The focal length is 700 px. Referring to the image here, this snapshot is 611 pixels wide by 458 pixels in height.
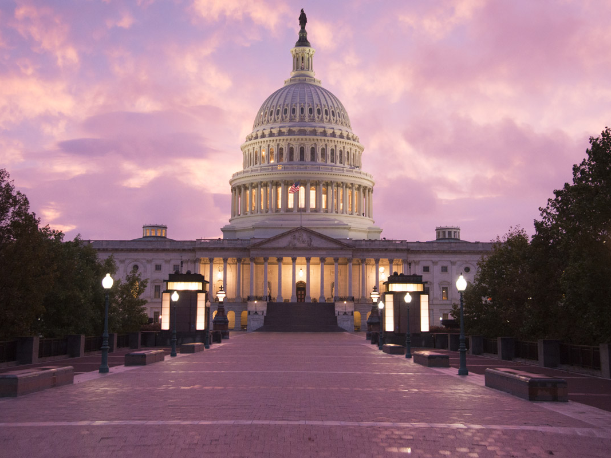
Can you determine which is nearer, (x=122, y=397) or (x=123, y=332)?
(x=122, y=397)

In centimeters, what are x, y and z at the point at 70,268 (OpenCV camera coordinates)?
(-1606, 272, 4793)

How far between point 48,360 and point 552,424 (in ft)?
90.5

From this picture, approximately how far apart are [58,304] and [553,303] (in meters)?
32.1

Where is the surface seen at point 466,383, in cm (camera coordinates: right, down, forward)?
(563, 540, 2460)

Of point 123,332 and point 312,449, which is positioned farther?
point 123,332

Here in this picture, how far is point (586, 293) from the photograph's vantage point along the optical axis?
32.4 metres

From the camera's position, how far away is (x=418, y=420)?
15648 mm

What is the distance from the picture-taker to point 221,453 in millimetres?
12101

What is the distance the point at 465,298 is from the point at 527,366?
22.6m

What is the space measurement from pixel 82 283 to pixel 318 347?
18023 mm

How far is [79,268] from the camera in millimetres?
53177

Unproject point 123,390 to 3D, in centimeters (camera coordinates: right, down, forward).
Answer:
(-553, 489, 2129)

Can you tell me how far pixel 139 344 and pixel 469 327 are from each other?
2563cm

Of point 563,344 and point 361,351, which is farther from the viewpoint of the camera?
point 361,351

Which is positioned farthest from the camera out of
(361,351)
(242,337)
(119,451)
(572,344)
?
(242,337)

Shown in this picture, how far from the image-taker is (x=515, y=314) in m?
48.8

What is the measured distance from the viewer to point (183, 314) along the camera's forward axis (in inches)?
2200

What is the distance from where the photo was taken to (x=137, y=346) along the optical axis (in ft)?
168

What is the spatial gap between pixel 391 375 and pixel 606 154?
15.6 metres

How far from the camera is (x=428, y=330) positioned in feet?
172

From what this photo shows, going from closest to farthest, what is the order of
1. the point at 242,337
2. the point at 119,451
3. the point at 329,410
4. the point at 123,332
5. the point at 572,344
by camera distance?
the point at 119,451
the point at 329,410
the point at 572,344
the point at 123,332
the point at 242,337

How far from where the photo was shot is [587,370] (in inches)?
1176
